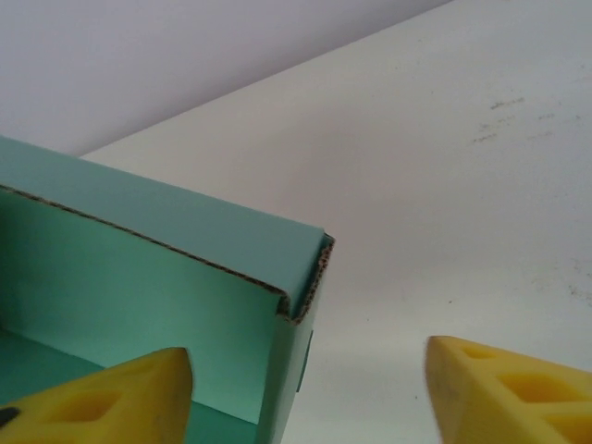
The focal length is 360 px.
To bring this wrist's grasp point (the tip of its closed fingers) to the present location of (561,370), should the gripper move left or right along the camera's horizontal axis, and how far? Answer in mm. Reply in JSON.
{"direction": "right", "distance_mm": 50}

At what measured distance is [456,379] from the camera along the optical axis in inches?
3.04

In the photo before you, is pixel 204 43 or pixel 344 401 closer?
pixel 344 401

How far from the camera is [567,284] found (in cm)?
19.8

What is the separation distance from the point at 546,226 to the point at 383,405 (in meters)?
0.145

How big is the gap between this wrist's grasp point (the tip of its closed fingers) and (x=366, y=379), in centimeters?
15.2

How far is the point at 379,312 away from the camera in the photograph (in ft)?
0.787

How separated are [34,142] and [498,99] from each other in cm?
62.0

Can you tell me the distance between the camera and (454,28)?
31.8cm

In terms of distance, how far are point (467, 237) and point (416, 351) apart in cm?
8.1

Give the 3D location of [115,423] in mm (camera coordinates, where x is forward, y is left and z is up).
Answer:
(61, 31, -34)

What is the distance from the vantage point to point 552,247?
0.209 metres

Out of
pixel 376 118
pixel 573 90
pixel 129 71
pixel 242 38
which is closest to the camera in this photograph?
pixel 573 90

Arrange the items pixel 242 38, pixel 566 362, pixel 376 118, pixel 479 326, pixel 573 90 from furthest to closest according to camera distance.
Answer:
pixel 242 38 → pixel 376 118 → pixel 573 90 → pixel 479 326 → pixel 566 362

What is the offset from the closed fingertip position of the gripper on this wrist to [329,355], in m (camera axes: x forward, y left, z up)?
(0.149, -0.021, -0.055)

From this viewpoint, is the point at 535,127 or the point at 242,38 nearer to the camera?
the point at 535,127

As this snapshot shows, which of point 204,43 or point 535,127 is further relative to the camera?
point 204,43

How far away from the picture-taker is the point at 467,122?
0.889 ft

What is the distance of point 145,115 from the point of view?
1.575ft

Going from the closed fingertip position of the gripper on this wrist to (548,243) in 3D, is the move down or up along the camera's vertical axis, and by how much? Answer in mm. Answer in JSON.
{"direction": "up", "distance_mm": 23}

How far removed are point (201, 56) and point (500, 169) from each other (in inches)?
12.49

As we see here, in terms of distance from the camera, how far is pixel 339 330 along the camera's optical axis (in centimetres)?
24.7

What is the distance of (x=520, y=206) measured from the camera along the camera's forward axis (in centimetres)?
22.7

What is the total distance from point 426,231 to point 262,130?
210mm

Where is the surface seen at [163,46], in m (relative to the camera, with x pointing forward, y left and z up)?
(0.380, 0.142, 0.185)

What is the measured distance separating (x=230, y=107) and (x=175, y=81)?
72 mm

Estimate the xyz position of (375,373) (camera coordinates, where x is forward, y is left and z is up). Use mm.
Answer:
(224, -48, -95)
